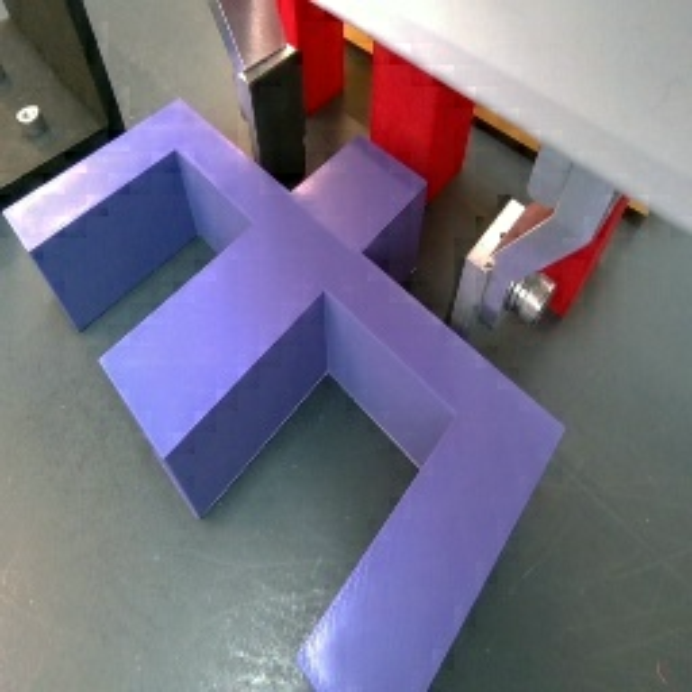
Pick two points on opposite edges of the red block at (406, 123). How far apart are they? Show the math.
Real size ≈ 4.4 cm
Opposite edges: (370, 101), (462, 157)
Size in pixels = √((462 − 370)² + (157 − 101)²) = 108 px
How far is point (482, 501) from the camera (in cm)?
8.9
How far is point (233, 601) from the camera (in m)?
0.109
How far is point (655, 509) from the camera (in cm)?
11.8
